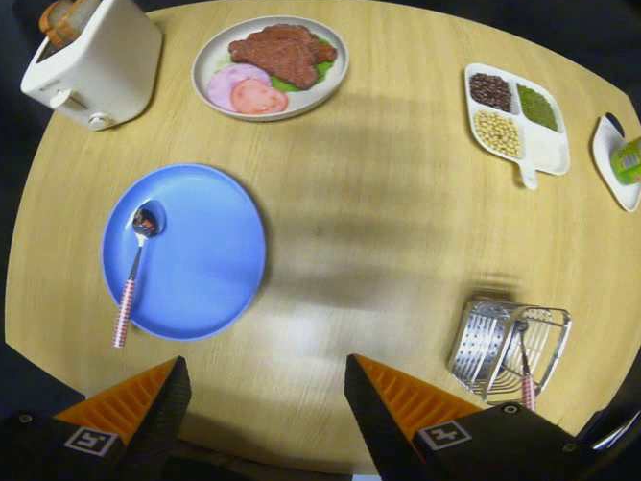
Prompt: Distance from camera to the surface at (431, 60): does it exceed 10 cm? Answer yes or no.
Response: Yes.

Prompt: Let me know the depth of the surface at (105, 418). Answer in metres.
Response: 0.070

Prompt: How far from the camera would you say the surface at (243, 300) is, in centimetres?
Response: 29.2

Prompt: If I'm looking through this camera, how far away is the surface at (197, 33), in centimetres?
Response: 35.9

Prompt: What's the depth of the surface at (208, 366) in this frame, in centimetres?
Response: 30.2

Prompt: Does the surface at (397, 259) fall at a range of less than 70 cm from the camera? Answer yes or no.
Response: Yes.

